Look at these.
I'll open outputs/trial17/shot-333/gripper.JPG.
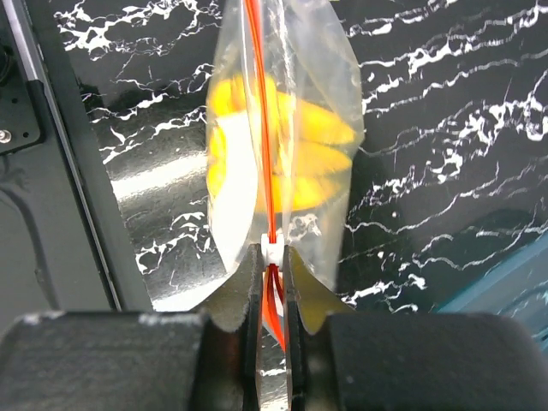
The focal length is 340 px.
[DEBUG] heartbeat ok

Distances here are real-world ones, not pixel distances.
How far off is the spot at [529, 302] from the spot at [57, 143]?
22.4 in
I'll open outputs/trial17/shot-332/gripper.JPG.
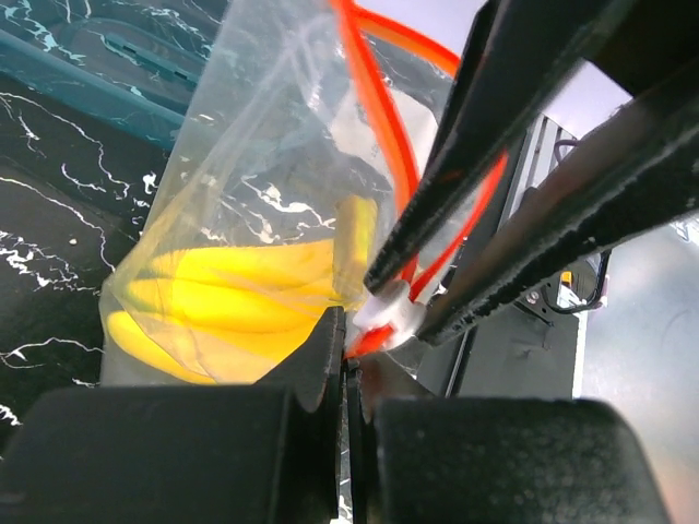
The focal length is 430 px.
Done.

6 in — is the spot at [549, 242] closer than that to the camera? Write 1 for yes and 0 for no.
1
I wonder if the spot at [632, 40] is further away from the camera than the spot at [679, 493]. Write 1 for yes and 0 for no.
0
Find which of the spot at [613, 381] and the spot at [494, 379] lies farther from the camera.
the spot at [613, 381]
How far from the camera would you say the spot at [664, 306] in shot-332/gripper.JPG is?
22.6 in
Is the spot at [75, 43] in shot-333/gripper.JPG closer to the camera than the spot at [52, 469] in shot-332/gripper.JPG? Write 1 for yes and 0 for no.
0
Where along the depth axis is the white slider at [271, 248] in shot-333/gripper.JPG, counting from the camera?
5.2 in
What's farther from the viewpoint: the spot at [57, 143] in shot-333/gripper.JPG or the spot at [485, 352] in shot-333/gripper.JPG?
the spot at [57, 143] in shot-333/gripper.JPG
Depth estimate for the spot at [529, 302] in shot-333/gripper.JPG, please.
15.4 in
